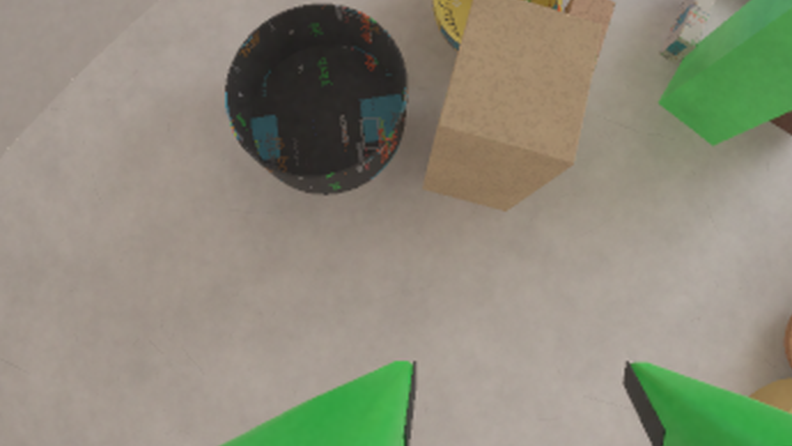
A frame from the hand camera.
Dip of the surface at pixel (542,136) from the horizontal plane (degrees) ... 0
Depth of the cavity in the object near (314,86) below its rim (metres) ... 0.071
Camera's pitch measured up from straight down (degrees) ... 6
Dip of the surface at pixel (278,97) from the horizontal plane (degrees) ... 0
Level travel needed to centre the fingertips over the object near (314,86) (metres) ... 0.175
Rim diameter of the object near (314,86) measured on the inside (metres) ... 0.123
